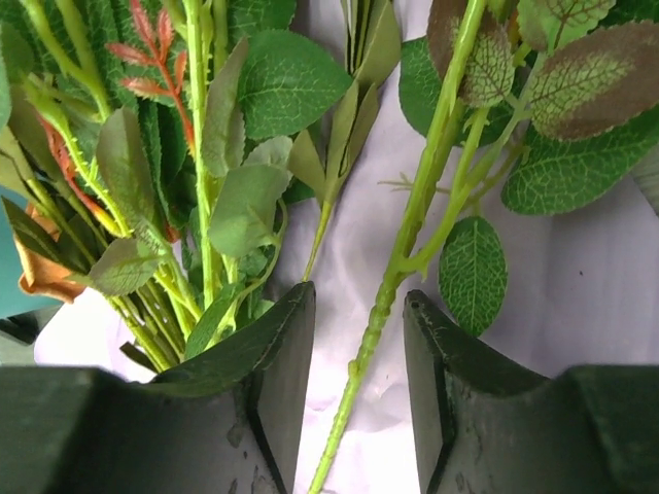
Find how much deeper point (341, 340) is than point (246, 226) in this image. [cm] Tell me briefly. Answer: Something like 3.7 cm.
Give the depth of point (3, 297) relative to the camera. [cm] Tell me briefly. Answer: I'd estimate 29.0 cm.
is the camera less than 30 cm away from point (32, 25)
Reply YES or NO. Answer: YES
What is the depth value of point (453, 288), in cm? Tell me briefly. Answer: Around 11.4 cm.
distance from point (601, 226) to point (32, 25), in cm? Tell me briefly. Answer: That's roughly 16.0 cm.
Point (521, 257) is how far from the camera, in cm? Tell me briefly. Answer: Roughly 11.6 cm.
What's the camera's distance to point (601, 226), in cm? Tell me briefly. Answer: Point (601, 226) sits about 9.6 cm away.
